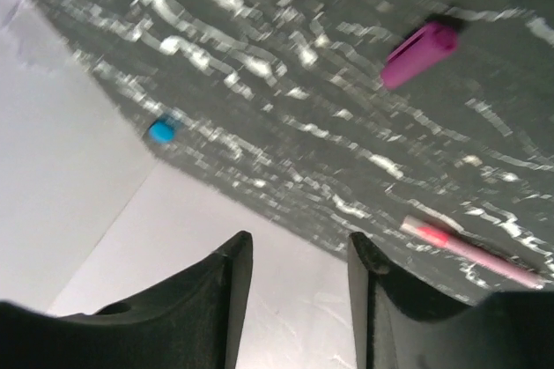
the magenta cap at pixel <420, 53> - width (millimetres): 16
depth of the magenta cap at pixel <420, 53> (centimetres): 15.6
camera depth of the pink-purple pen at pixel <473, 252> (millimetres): 311
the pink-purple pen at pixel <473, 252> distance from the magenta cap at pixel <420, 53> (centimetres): 20.6
